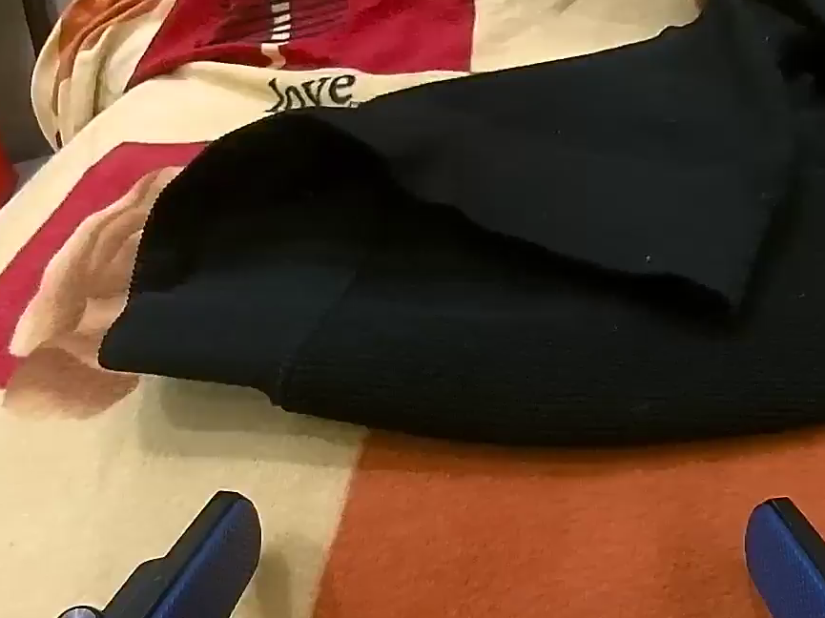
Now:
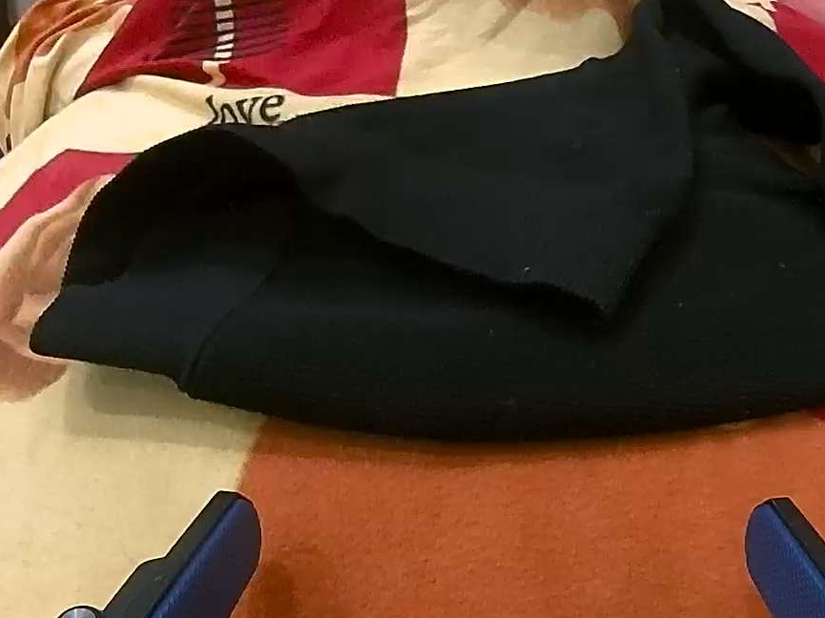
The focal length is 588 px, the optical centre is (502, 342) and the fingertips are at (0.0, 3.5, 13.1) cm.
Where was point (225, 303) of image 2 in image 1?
[316, 306]
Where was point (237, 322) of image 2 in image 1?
[333, 326]
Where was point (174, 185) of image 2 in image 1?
[246, 175]
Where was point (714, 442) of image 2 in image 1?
out of view
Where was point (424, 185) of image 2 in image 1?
[525, 166]
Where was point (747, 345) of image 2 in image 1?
out of view
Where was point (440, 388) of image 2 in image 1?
[563, 392]
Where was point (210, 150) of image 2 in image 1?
[287, 134]
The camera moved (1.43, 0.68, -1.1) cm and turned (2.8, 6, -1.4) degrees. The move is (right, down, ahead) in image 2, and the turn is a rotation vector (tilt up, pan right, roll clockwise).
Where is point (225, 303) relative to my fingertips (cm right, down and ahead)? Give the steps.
Match in image 1: (316, 306)
Lens distortion: too large to triangulate
Depth by eye ≈ 14.2 cm
Right of the camera ≈ -7.3 cm
Down from the camera ≈ -1.0 cm
Offset = (right, down, depth) − fingertips = (-7.3, -1.0, 14.2) − (0.0, 3.5, 13.1) = (-7.3, -4.5, 1.1) cm
Between the fingers? no
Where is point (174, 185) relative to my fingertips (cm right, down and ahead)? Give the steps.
Match in image 1: (246, 175)
Lens distortion: too large to triangulate
Depth by eye ≈ 15.6 cm
Right of the camera ≈ -10.1 cm
Down from the camera ≈ -4.8 cm
Offset = (right, down, depth) − fingertips = (-10.1, -4.8, 15.6) − (0.0, 3.5, 13.1) = (-10.1, -8.3, 2.5) cm
Between the fingers? no
